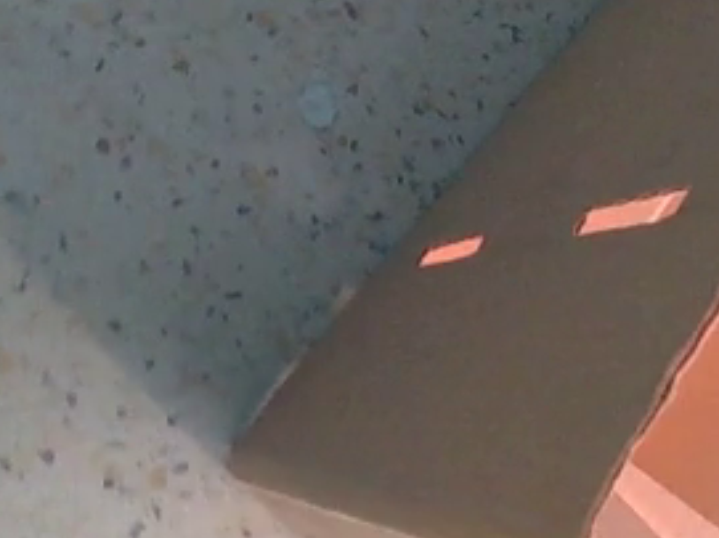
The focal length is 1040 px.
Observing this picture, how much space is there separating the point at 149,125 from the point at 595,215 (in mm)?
79

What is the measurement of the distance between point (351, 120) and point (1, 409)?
8.0 centimetres

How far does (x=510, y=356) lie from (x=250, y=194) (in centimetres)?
7.0

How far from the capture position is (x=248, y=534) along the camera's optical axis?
0.18 m

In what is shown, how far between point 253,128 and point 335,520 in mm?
71

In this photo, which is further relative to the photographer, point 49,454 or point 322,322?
point 322,322

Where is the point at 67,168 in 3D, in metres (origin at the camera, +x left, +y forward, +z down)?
(0.048, 0.168, -0.016)

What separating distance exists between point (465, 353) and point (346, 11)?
3.25 inches

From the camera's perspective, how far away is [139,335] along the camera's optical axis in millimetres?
171

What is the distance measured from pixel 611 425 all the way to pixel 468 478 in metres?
0.02

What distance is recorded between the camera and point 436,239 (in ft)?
0.58

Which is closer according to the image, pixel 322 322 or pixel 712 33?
pixel 712 33

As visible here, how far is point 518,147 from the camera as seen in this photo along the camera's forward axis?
7.25 inches

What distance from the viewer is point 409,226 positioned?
0.20 m

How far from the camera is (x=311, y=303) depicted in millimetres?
185

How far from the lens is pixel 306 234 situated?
18.6 cm

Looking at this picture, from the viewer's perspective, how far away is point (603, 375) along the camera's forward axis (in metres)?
0.11

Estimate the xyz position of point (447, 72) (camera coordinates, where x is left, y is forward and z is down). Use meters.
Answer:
(-0.017, 0.201, -0.038)

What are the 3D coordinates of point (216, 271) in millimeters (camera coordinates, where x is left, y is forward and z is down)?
(25, 178, 1)

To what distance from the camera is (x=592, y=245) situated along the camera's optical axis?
0.13 meters
